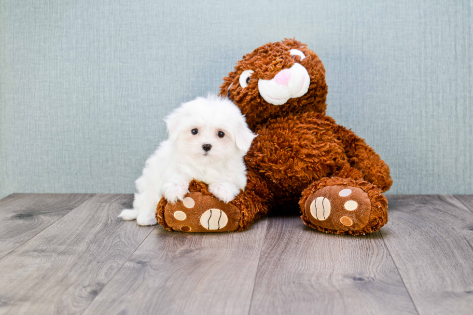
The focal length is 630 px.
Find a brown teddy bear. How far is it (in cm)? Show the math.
Pixel: (291, 153)
Edge pixels: (268, 45), (314, 228)
Size in the image = √((314 - 268)² + (228 - 45)²) = 189 px
Actual size ≈ 33.6 cm
Depth = focal length · actual size / size in the image = 630 · 33.6 / 189 = 112.0 cm
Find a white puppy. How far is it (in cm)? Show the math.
Pixel: (195, 156)
Edge pixels: (123, 219), (240, 113)
Size in the image = √((240 - 123)² + (219 - 113)²) = 158 px
Actual size ≈ 25.9 cm
Depth = focal length · actual size / size in the image = 630 · 25.9 / 158 = 103.3 cm
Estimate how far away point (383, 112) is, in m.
1.32
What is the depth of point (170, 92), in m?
1.34
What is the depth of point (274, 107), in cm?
114.1
